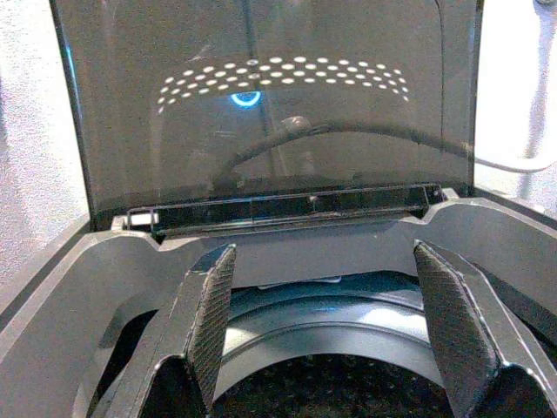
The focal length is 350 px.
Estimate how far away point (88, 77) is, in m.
0.33
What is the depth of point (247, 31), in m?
0.34
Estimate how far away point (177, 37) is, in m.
0.33
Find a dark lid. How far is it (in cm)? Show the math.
Pixel: (204, 99)
Edges: (74, 114), (473, 114)
Span in the image = 473 - 74 = 399 px
Actual span ≈ 41.9 cm
Distance = focal length * actual span / span in the image = 350 * 41.9 / 399 = 36.8 cm
